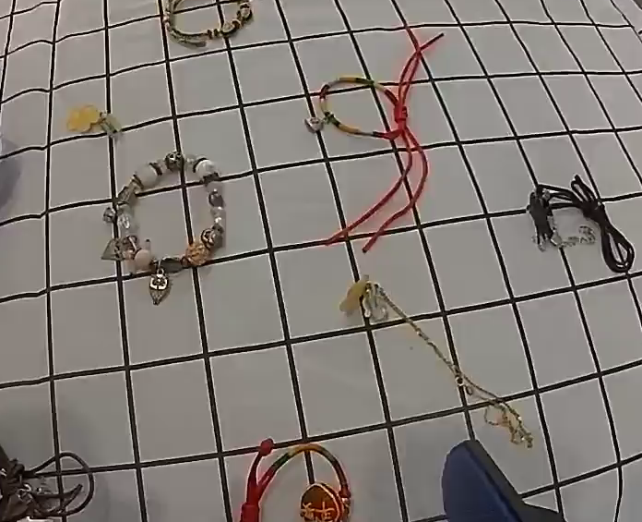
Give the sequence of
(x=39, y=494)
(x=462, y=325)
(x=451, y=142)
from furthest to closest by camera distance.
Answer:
(x=451, y=142), (x=462, y=325), (x=39, y=494)

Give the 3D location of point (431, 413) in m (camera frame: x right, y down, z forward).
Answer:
(0.052, 0.068, 0.249)

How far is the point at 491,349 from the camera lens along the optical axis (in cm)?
26.3

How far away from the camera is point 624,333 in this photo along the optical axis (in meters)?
0.270

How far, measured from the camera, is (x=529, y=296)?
27.4 cm

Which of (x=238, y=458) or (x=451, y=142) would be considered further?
(x=451, y=142)

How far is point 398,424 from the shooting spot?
0.809 ft

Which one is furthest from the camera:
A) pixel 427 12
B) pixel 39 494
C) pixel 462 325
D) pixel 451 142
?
pixel 427 12

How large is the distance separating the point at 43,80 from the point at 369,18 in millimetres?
212

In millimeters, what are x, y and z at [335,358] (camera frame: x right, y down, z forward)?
(7, 44, 257)

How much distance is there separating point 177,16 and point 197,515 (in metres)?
0.299

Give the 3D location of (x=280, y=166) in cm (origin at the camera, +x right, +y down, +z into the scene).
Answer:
(-2.0, -4.9, 29.6)

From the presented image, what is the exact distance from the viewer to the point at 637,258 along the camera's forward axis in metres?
0.287

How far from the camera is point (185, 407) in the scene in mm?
244

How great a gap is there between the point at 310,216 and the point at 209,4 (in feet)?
0.567

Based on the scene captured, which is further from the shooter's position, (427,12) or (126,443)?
(427,12)

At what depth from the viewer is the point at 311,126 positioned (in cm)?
30.4

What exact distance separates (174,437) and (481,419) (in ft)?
0.461

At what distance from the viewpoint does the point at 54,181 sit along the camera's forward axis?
28.7 centimetres

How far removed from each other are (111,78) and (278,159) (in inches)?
4.73

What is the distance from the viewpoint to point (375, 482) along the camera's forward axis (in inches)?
9.28

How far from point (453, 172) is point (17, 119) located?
25.7cm

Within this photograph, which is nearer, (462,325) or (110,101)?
(462,325)
